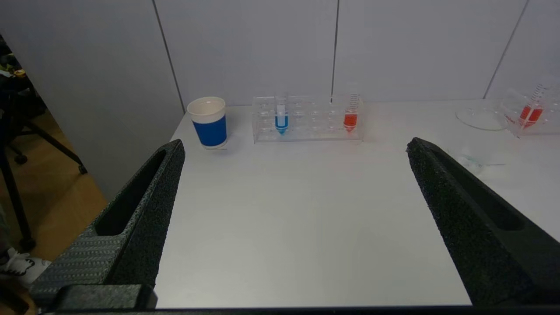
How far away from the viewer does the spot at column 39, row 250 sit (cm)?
About 144.2 cm.
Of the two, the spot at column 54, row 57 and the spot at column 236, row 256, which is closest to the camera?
The spot at column 236, row 256.
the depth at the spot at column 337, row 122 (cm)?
About 61.9 cm.
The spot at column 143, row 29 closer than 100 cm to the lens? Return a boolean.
True
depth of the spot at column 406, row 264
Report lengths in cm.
About 38.3 cm.
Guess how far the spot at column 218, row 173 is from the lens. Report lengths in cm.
About 55.4 cm.
